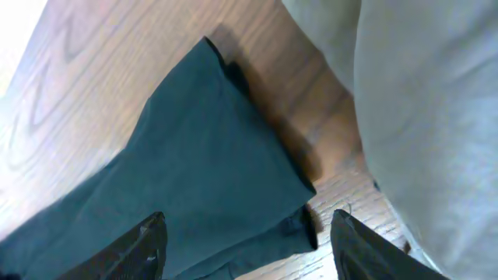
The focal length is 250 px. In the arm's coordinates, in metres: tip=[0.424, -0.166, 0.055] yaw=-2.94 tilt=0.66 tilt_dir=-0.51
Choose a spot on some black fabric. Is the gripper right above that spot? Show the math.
Black fabric: at (203, 168)
Going straight down, the gripper lands at: (300, 197)
Gap right in the image ≈ -0.073 m
Gap up in the image ≈ 0.012 m
Image right, in the arm's axes = (cos(yaw), sin(yaw)) = (cos(-2.94), sin(-2.94)) = (-0.980, -0.200)
Image up, in the arm's axes = (-sin(yaw), cos(yaw)) = (0.200, -0.980)
Move = gap right * image right + gap up * image up = -0.073 * (-0.980, -0.200) + 0.012 * (0.200, -0.980) = (0.074, 0.003) m
Goal = tip + move = (0.424, -0.166) + (0.074, 0.003) = (0.498, -0.163) m
Length of the move = sqrt(0.074^2 + 0.003^2) = 0.074 m
Lined up (within 0.02 m)? 0.074 >= 0.02, so no
